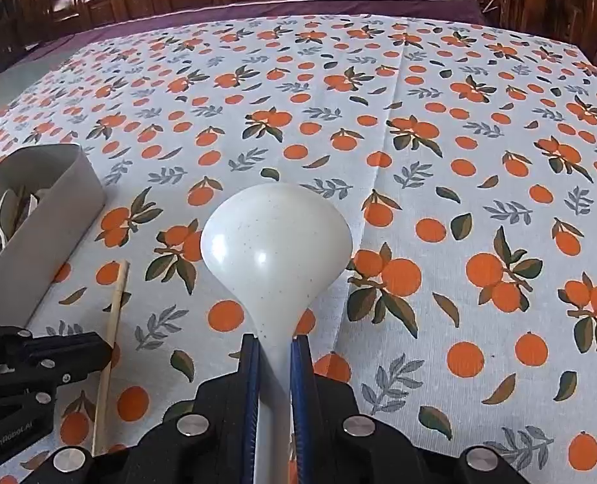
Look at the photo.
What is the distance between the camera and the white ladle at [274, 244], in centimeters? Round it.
13

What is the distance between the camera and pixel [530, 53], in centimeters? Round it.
45

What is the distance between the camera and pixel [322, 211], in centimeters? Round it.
14

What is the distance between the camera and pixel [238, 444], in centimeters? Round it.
8

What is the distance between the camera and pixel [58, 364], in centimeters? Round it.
17

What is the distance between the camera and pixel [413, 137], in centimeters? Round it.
33

